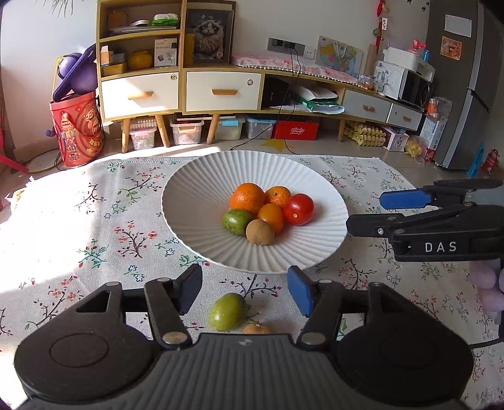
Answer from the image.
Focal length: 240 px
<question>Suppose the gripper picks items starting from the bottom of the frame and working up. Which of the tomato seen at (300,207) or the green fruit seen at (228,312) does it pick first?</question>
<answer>the green fruit</answer>
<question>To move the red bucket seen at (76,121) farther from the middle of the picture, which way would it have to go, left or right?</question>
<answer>left</answer>
